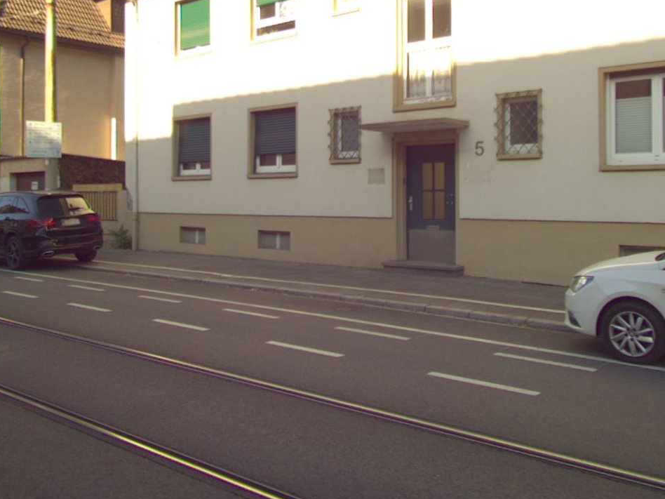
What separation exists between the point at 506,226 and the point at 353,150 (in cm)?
354

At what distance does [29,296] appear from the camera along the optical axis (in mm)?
10958

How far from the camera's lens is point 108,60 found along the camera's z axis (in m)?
25.9

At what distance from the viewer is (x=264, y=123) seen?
15.1 m

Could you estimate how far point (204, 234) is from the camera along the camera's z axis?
54.4 ft

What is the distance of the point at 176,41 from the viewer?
1678 centimetres

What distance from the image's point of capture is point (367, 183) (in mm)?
13247

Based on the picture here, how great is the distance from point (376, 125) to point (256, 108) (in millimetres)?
3875

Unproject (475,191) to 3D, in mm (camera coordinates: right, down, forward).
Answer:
(2403, -962, 11819)

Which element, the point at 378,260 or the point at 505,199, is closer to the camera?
the point at 505,199

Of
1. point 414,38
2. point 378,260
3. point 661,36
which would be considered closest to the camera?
point 661,36

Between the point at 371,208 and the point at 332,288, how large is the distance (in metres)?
2.16

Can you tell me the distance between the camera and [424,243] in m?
12.8

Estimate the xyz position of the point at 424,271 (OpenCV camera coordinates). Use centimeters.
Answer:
(158, 36, 1227)

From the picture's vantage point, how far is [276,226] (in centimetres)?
1486

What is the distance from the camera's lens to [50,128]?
19863 millimetres

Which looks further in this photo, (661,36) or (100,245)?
(100,245)

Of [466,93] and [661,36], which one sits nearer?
[661,36]

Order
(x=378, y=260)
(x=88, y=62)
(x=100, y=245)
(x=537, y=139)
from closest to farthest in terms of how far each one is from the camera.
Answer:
(x=537, y=139) < (x=378, y=260) < (x=100, y=245) < (x=88, y=62)

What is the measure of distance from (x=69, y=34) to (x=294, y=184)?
48.4 ft

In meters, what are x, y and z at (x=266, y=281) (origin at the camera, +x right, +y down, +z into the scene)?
(-1.21, 0.55, 12.80)

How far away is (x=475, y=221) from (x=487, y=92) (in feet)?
6.90

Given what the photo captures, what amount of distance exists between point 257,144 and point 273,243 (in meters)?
2.14
